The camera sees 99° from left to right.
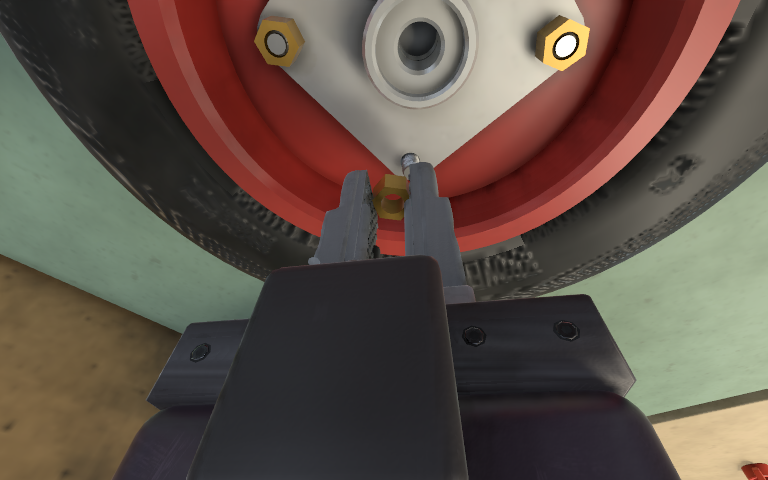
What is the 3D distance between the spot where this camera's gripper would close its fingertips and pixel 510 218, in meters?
0.074

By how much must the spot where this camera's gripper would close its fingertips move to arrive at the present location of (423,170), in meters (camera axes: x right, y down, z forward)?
(0.013, -0.006, -0.018)

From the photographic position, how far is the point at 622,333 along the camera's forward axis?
1.306 ft

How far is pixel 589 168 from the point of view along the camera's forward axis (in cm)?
16.3

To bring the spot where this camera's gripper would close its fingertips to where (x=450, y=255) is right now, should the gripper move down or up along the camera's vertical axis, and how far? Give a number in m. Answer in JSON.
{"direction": "down", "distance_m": 0.027}

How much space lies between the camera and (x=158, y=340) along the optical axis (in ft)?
1.400

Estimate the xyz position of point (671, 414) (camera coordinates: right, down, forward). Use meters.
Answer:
(0.482, 0.293, 0.554)

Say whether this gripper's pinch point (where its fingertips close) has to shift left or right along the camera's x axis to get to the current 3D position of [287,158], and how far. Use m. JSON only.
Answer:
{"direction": "left", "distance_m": 0.061}

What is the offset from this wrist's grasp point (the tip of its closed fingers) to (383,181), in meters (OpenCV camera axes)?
(-0.004, -0.004, -0.005)

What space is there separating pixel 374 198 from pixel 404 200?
14 mm

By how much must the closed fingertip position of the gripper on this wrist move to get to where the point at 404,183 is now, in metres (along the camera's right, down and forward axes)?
(0.005, -0.003, -0.006)

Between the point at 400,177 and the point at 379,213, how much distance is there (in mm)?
20

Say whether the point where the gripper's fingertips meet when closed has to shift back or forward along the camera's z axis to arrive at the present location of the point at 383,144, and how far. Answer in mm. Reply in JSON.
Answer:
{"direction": "forward", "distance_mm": 29}

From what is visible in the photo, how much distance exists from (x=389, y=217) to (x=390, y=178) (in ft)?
0.060

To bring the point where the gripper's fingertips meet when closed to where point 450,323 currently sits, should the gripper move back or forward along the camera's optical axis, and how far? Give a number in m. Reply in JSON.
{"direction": "back", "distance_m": 0.086}

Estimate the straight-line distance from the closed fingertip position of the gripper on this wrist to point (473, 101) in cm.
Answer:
6.4

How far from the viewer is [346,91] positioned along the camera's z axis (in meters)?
0.167

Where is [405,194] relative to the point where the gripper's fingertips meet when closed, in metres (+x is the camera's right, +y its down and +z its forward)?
(0.006, 0.002, -0.008)

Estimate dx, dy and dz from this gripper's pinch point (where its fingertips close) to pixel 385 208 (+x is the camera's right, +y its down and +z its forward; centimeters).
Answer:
(-0.3, 0.8, 0.0)

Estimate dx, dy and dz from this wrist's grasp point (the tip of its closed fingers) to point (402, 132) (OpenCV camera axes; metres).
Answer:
(0.006, -0.036, 0.023)
